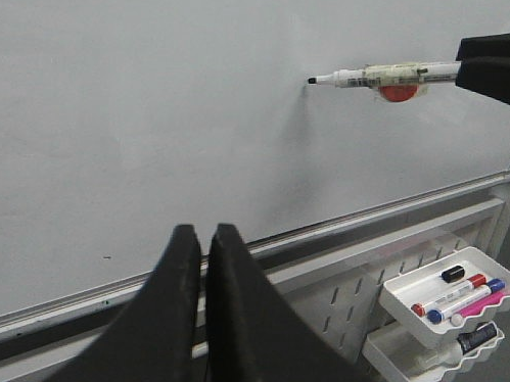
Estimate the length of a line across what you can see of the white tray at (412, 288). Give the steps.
True span ≈ 10.2 cm
Edge pixels: (438, 261), (470, 330)
Span in the image = √((470 − 438)² + (330 − 261)²) = 76 px
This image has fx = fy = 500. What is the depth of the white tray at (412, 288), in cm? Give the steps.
Depth = focal length × true span ÷ span in the image = 500 × 10.2 ÷ 76 = 67.1 cm
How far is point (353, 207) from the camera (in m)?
0.518
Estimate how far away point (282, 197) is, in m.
0.451
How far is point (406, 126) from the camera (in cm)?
51.4
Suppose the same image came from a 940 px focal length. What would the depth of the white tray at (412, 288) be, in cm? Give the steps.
Depth = focal length × true span ÷ span in the image = 940 × 10.2 ÷ 76 = 126.2 cm
